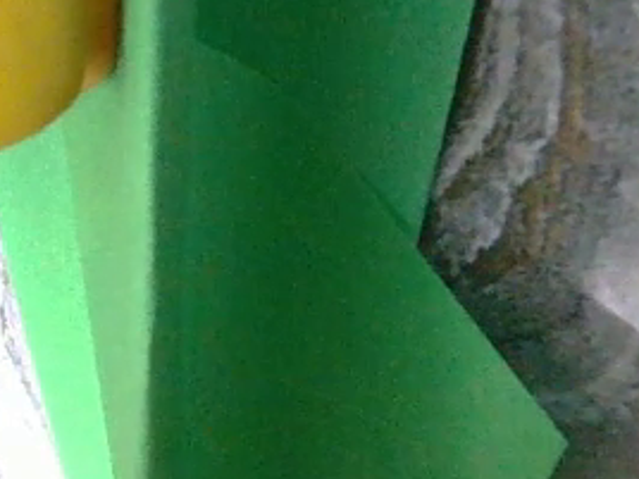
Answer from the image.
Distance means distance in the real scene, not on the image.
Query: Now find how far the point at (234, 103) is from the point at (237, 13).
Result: 0.007 m
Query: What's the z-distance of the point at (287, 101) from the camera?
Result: 0.073 m
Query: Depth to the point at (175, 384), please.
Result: 0.076 m
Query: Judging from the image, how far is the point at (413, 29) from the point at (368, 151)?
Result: 0.009 m
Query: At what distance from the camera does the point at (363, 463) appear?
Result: 0.075 m
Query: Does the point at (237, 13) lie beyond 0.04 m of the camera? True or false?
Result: true
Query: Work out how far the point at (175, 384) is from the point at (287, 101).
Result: 0.025 m
